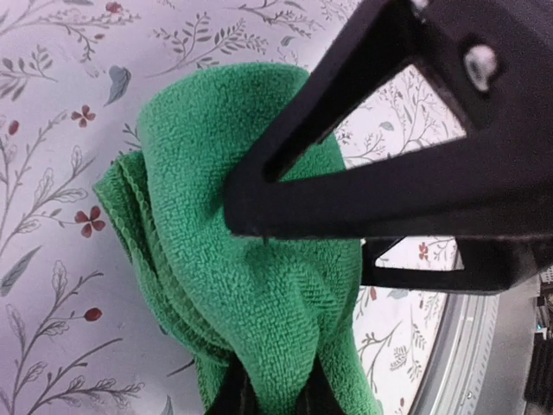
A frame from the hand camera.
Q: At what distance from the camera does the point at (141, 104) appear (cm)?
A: Close to 14.3cm.
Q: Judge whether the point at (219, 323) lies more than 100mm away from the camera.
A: No.
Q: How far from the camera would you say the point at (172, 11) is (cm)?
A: Looks like 16.9cm.
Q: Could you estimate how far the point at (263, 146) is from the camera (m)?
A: Depth: 0.069m.
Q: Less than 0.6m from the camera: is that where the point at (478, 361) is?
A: Yes.
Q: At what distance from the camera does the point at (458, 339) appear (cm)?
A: 25.3cm, roughly.
